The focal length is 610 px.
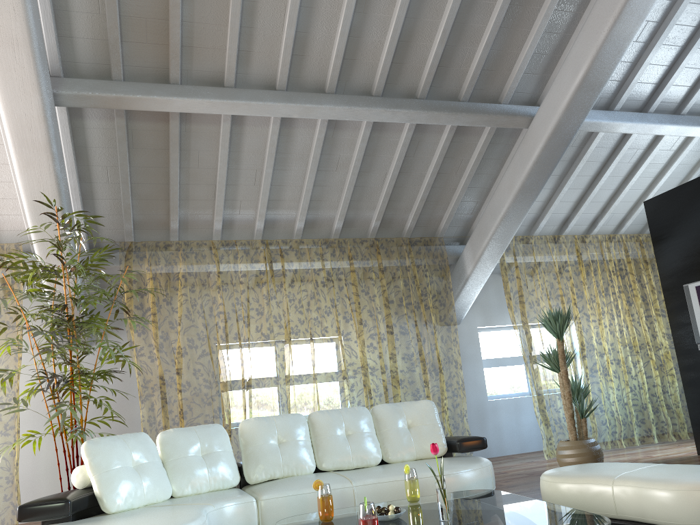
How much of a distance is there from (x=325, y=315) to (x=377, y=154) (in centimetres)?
632

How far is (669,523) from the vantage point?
8.88 ft

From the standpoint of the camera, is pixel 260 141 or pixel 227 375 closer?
pixel 260 141

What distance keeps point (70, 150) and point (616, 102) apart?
202 inches

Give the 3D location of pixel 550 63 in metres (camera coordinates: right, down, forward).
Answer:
(1.84, -1.82, 5.55)

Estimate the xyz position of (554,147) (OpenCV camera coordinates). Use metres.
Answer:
(1.88, -1.05, 5.58)

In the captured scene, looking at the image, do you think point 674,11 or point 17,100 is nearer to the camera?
point 17,100

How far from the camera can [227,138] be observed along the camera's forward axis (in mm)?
5331

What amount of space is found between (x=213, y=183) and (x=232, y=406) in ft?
18.5

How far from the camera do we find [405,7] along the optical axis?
4735mm

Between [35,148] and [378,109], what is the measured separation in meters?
2.69

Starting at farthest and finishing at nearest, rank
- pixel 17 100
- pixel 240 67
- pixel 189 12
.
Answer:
pixel 240 67 > pixel 189 12 > pixel 17 100

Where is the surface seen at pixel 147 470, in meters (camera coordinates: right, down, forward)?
(-1.17, 1.20, 3.49)

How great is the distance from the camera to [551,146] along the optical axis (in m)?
5.56

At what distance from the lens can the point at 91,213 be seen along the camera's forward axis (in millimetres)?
5742

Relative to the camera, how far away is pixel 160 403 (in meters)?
11.4

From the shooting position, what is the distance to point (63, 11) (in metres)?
4.26

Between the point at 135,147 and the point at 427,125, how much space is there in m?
2.68

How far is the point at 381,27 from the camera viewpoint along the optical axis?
4892 mm

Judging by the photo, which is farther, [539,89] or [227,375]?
[227,375]

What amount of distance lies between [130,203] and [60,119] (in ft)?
3.42

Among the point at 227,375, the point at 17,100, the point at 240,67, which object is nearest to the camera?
the point at 17,100

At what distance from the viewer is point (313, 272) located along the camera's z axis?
11.2m
